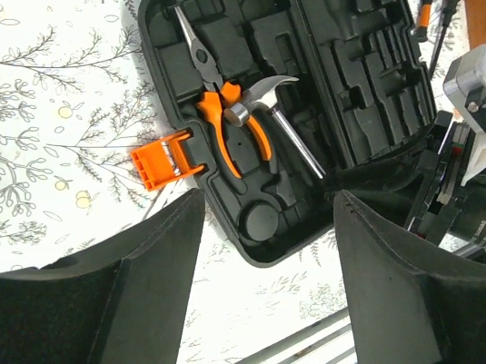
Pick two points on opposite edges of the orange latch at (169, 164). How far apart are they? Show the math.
Actual span ≈ 3.5 cm
Edges: (159, 140), (175, 179)
Span in the image = sqrt((175 - 159)^2 + (179 - 140)^2) = 42 px
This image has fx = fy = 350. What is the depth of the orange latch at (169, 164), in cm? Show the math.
Distance = focal length * actual span / span in the image = 350 * 3.5 / 42 = 29.2 cm
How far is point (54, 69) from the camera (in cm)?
25.7
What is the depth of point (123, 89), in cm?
28.1
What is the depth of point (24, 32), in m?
0.247
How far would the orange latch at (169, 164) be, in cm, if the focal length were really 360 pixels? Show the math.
Distance = focal length * actual span / span in the image = 360 * 3.5 / 42 = 30.0 cm
